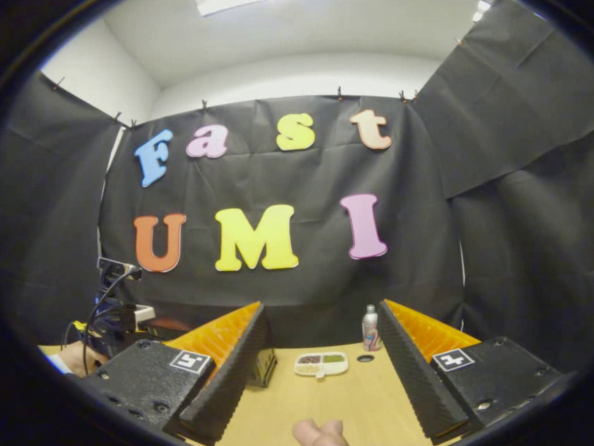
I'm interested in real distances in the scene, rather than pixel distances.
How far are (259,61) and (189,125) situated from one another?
1257 millimetres

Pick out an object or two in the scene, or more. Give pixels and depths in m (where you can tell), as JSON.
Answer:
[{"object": "worktop", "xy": [351, 394]}, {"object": "tray", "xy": [321, 363], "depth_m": 0.562}]

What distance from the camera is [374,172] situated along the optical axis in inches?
38.84

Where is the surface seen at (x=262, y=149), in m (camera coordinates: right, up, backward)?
(-0.180, 0.419, -1.067)

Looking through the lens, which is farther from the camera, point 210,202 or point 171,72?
point 171,72

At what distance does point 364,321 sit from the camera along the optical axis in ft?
2.13

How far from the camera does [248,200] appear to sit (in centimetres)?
99.5

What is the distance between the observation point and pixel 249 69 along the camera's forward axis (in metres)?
1.58

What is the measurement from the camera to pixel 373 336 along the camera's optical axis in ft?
2.02

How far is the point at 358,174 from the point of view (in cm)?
99.4

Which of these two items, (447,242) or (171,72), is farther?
(171,72)

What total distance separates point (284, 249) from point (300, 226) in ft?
0.42

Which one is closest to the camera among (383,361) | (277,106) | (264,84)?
(383,361)

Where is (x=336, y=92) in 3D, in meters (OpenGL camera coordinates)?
(0.228, 0.930, -1.175)

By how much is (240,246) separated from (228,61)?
2.13 meters

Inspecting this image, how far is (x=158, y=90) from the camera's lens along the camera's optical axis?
66.54 inches

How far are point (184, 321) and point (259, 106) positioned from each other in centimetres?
134.3

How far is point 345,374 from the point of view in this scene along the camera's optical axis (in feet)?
1.58
